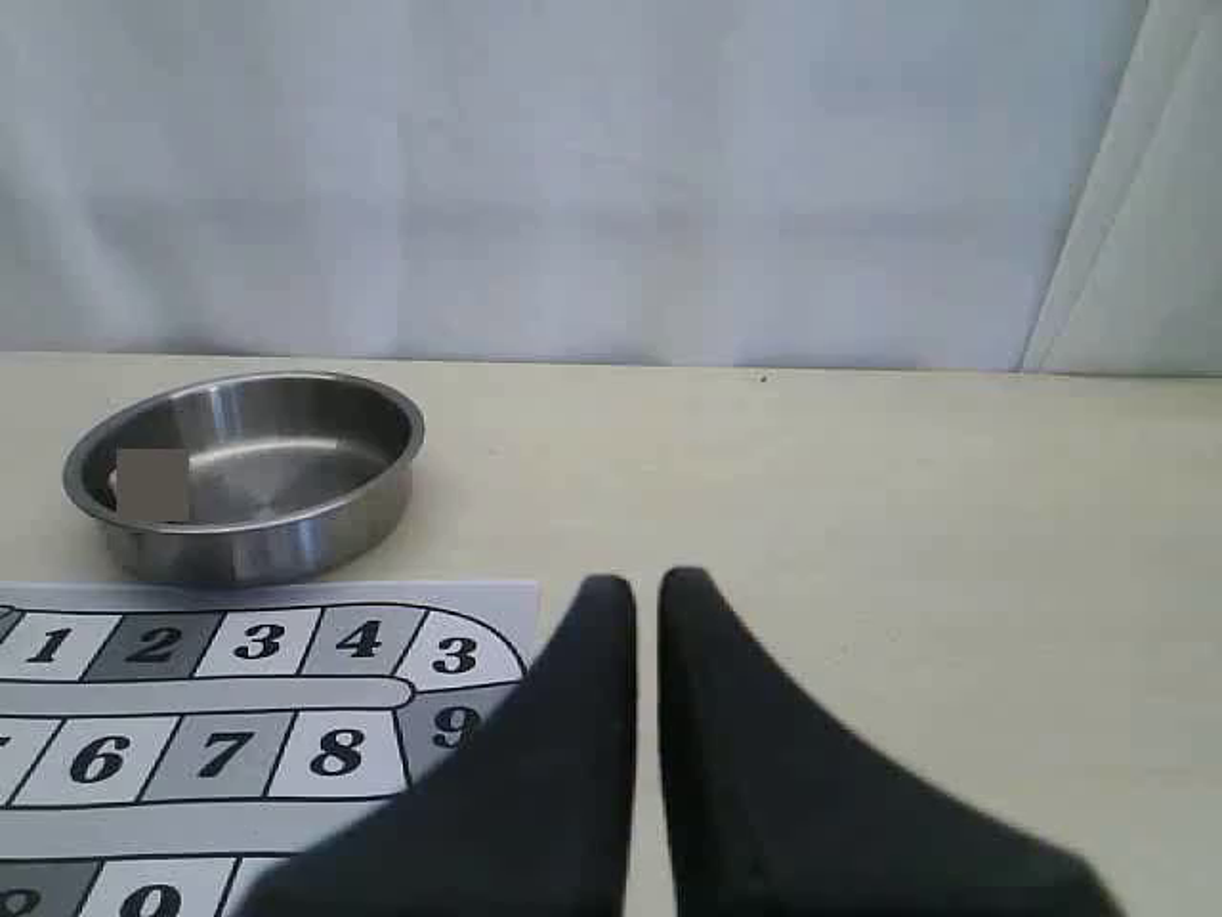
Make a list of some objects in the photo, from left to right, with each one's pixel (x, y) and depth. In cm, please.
1. number mat: [163, 749]; 37.5 cm
2. silver metal bowl: [293, 474]; 56.0 cm
3. white curtain: [789, 182]; 65.2 cm

